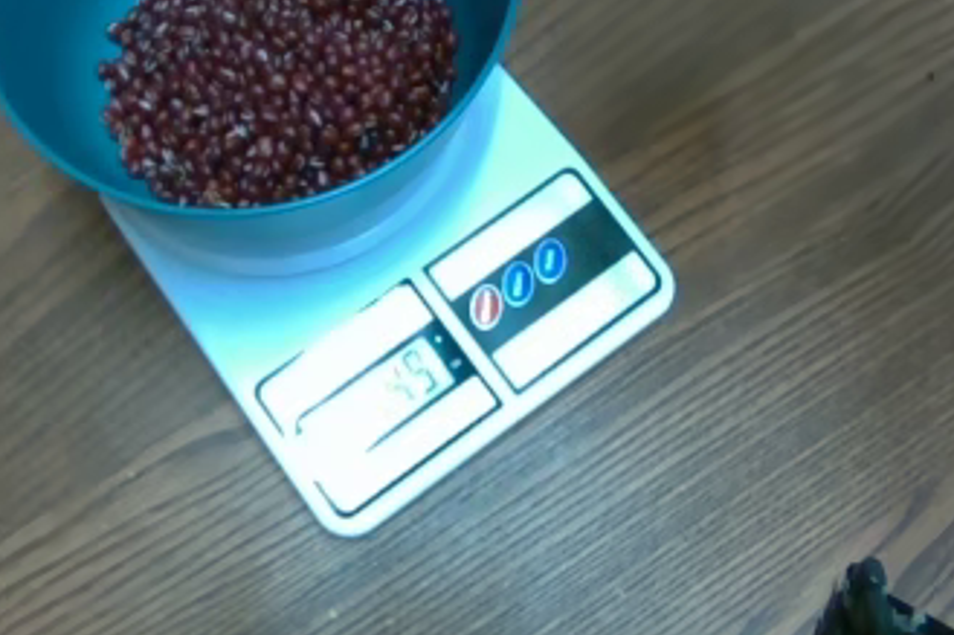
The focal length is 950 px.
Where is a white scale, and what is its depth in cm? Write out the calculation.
Position in the image: (392, 340)
Endpoints: (221, 379), (569, 142)
Size in pixels = sqrt((569 - 221)**2 + (379 - 142)**2) = 421 px
True size ~ 15.2 cm
Distance from the camera = focal length * true size / size in pixels = 950 * 15.2 / 421 = 34.3 cm
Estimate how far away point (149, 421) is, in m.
0.35
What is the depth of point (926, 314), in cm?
34.4
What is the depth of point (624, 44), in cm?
38.4
